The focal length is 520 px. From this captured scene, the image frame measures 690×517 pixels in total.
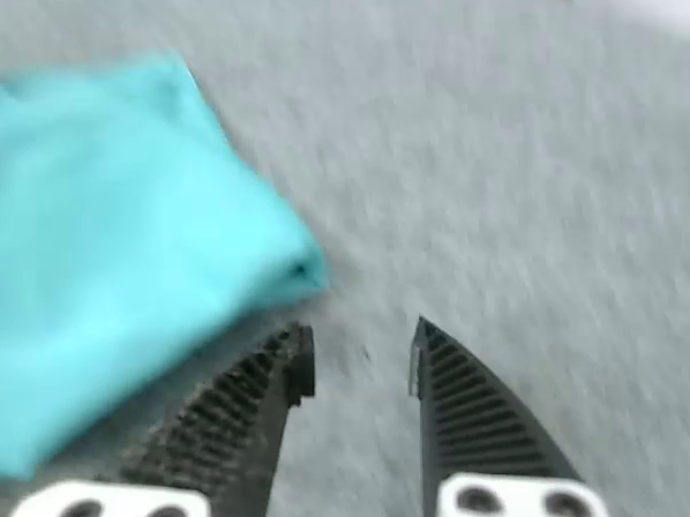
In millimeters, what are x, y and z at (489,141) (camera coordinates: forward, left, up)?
(292, -81, 66)

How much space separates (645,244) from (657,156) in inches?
2.43

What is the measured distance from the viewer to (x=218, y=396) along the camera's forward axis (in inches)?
3.96

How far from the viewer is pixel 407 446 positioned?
0.216 metres

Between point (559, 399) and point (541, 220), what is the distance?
0.091 m

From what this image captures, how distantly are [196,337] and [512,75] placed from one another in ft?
0.786

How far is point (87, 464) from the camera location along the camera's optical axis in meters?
0.203

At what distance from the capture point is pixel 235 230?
229 mm

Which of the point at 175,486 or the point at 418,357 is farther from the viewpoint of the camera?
the point at 418,357

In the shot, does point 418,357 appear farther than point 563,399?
No

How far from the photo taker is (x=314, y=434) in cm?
21.5

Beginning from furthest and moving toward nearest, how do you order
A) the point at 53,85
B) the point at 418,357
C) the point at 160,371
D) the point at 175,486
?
the point at 53,85 → the point at 160,371 → the point at 418,357 → the point at 175,486

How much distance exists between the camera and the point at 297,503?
203 millimetres

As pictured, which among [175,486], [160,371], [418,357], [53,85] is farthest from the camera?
[53,85]

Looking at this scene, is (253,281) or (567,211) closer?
(253,281)

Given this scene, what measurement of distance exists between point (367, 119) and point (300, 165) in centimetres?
5.0

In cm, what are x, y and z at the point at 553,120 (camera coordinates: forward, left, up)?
(30.2, -12.0, 8.0)

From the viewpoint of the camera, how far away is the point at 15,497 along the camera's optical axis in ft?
0.643

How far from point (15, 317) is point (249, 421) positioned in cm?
16.2

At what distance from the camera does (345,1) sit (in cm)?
33.5

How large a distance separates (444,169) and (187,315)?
154 millimetres

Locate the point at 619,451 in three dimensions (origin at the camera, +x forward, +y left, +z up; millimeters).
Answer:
(220, -113, -80)

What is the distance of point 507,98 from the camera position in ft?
1.011
